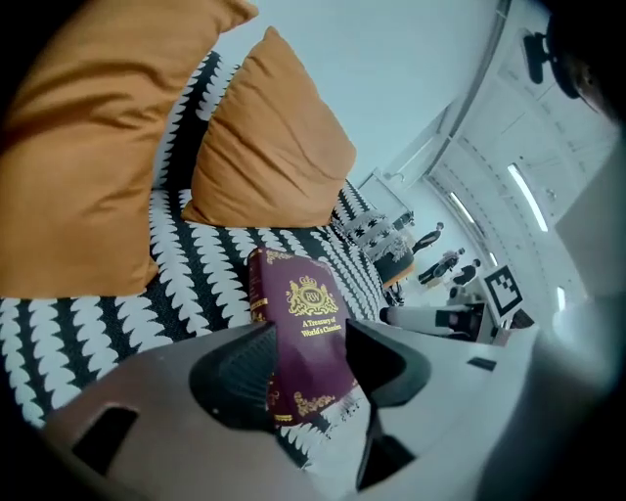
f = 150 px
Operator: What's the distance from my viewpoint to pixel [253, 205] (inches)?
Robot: 10.7
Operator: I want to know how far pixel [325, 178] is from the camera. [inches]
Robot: 16.2
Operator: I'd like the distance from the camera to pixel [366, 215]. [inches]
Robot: 23.2
